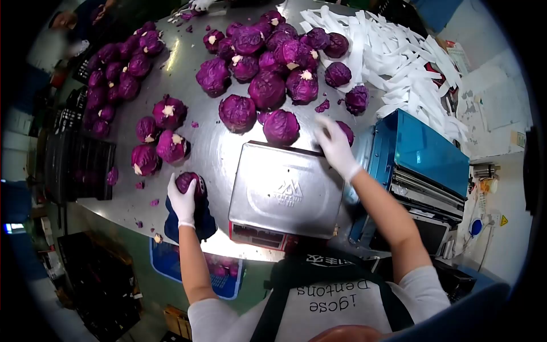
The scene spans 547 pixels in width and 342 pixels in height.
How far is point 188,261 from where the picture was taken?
36.1 cm

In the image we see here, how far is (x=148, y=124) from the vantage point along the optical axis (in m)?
0.507

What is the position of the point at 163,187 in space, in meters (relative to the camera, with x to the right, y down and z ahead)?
(-0.411, 0.060, 0.577)

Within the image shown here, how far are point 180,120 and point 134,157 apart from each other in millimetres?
223

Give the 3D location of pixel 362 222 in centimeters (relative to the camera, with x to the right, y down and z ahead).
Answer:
(31.1, 17.2, 51.8)

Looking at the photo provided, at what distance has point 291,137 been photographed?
510mm

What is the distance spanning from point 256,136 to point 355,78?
0.439 m

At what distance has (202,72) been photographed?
0.501 metres

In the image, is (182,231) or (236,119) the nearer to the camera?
(182,231)

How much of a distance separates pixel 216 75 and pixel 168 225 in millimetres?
578

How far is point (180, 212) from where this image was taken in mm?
442

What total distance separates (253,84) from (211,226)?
48.5cm

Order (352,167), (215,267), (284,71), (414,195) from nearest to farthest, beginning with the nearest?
1. (352,167)
2. (414,195)
3. (284,71)
4. (215,267)

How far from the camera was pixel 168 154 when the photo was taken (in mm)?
491

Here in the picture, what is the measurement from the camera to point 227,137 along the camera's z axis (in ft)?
1.900

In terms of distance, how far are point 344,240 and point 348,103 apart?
18.96 inches

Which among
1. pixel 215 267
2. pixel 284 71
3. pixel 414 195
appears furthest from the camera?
pixel 215 267

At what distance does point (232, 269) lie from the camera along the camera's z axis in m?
0.944

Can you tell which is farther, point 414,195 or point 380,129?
point 380,129

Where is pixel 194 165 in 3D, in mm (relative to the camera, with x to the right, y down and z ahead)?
(-273, -20, 581)

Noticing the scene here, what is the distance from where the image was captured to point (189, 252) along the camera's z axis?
0.382 metres

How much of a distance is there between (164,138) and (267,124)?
34.2 centimetres

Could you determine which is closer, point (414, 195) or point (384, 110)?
point (414, 195)
